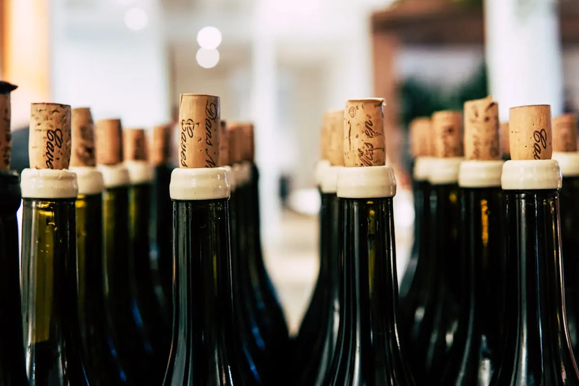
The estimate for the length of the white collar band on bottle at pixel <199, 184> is 31 millimetres.
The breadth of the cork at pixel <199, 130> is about 21 millimetres.
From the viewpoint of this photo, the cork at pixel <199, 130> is 449 millimetres away.
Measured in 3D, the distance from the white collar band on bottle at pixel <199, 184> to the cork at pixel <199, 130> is 29 millimetres.
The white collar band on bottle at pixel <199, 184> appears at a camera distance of 442 millimetres.
